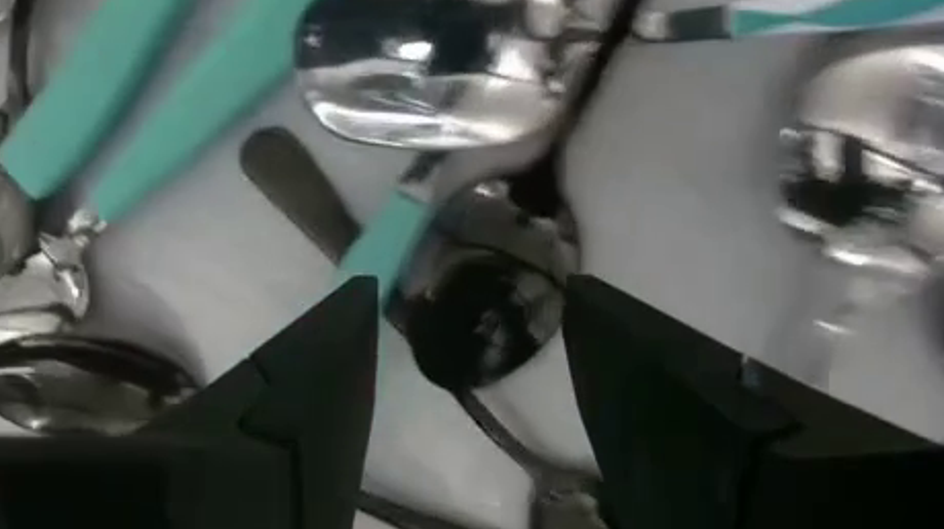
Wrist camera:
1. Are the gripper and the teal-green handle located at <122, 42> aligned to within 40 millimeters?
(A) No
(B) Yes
A
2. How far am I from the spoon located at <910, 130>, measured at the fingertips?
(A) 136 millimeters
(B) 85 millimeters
B
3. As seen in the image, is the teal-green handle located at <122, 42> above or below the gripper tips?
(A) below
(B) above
B
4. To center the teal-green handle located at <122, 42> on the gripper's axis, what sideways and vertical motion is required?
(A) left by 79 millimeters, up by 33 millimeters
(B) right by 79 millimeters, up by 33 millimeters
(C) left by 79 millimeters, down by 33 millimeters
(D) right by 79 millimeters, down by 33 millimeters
A
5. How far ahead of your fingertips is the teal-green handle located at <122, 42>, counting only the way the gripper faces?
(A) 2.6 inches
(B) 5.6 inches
A
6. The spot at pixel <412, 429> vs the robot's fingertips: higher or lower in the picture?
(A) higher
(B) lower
B
